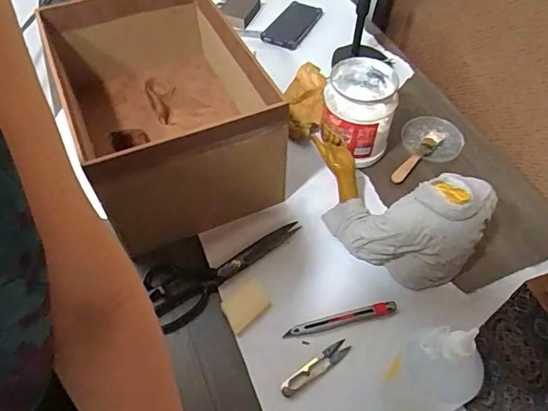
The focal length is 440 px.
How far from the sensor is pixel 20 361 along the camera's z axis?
24.1cm

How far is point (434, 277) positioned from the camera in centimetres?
58.1

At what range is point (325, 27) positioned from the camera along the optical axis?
896mm

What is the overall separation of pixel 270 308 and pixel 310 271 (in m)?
0.080

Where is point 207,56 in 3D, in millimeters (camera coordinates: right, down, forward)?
(-115, -256, 756)

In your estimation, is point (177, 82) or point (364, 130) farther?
point (177, 82)

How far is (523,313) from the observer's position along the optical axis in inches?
14.94

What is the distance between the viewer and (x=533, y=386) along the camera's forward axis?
390mm

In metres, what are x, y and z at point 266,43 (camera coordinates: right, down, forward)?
(-0.014, -0.322, 0.871)

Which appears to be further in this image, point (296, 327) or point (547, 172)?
point (547, 172)

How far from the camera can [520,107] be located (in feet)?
2.434

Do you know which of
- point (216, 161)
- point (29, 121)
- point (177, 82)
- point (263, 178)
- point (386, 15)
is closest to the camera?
point (29, 121)

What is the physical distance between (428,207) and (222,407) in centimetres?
33.9

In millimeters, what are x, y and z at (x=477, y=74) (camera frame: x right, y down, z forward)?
(367, -237, 794)

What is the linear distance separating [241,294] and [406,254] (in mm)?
223

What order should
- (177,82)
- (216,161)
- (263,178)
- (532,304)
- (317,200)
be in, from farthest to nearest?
(177,82) → (317,200) → (263,178) → (216,161) → (532,304)

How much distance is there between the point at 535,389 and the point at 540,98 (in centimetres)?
50.8

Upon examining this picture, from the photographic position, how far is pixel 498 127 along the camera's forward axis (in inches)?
30.49

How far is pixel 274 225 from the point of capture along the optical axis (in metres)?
0.659

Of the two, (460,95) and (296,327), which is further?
(460,95)

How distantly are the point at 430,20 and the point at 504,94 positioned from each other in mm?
209

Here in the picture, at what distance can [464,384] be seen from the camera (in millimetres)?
403

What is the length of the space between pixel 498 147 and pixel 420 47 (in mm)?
260
